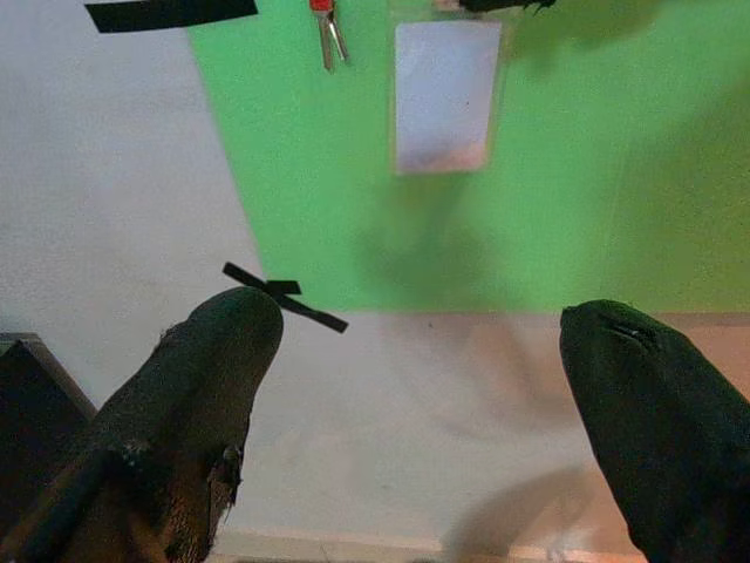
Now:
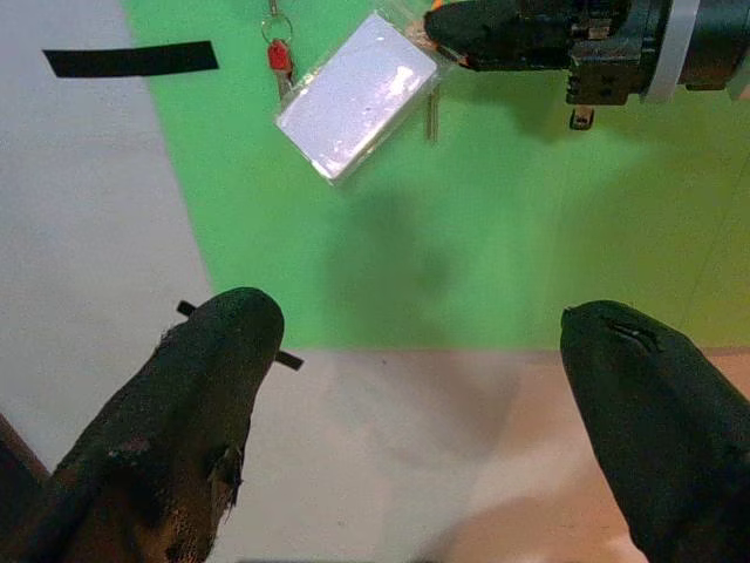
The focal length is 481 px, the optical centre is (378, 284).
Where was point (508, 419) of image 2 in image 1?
[557, 388]
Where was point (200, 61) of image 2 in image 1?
[239, 6]
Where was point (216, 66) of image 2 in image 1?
[255, 10]
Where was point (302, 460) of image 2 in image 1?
[346, 422]
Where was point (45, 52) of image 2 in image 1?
[86, 6]
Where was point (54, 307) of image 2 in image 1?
[106, 266]
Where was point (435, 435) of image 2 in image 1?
[480, 402]
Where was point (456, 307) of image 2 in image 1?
[506, 270]
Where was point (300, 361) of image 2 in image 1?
[345, 324]
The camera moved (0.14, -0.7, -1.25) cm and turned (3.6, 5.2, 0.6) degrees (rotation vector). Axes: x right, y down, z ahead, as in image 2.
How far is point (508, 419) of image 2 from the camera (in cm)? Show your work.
Match in image 1: (557, 388)
Lens distortion: small
Corrected for the turn = (557, 388) rotated by (-3.6, -5.2, -0.6) degrees = (512, 415)
Parallax in x = 512 - 508 = 4 px, too small to triangulate
Estimated depth ≈ 48.5 cm
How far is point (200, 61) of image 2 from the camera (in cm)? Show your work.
Match in image 1: (239, 6)
Lens distortion: small
Corrected for the turn = (239, 6) rotated by (-3.6, -5.2, -0.6) degrees = (193, 39)
Parallax in y = 39 - 61 = -22 px
Pixels from centre = 39 - 284 = -245 px
Depth = (focal length · move down - pixels from centre · move ahead) / parallax = (481 · (-0.7) - (-245) · (-1.25)) / (-22) = (-336.7 - 306.25) / (-22) = -642.95 / (-22) = 29.2 cm
